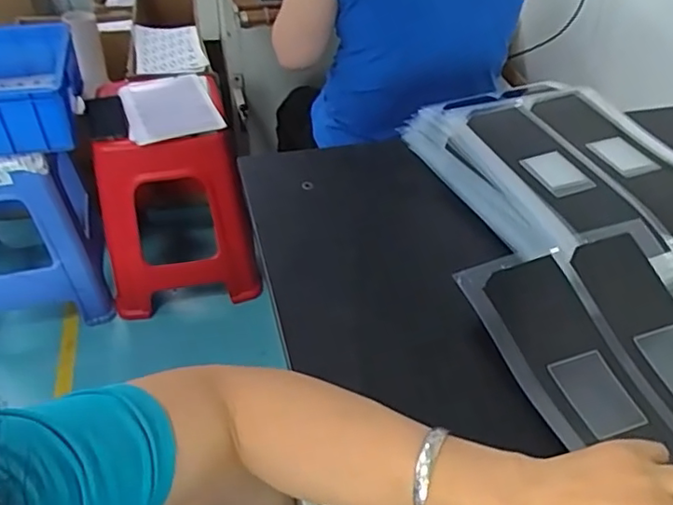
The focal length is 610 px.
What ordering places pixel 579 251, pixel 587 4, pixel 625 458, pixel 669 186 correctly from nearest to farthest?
pixel 625 458 < pixel 579 251 < pixel 669 186 < pixel 587 4

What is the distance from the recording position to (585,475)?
0.381 meters

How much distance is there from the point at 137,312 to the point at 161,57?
666mm

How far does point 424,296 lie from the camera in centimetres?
63.8

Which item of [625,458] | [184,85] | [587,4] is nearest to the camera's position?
[625,458]

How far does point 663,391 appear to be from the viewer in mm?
503

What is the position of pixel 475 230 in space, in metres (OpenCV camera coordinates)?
(0.151, -0.024, 0.656)

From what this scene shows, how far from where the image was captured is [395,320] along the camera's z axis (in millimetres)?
626

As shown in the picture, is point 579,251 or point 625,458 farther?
point 579,251

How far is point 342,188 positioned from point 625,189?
11.65 inches

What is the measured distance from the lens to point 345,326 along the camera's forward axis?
2.039 ft

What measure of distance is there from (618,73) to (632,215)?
3.907 ft

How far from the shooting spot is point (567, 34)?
1.599m

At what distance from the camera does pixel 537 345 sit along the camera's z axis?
1.737ft

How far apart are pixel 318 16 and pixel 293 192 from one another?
413 millimetres

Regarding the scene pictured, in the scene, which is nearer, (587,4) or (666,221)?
(666,221)

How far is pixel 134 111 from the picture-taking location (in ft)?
4.134

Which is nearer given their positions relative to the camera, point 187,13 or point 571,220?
point 571,220

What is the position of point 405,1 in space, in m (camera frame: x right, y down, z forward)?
(0.105, -0.381, 0.922)

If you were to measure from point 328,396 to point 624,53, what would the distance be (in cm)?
152.7

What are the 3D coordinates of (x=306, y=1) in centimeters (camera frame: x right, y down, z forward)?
(-4.6, -38.2, 92.4)

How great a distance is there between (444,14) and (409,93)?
148mm

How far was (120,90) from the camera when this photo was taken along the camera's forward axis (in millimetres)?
1278
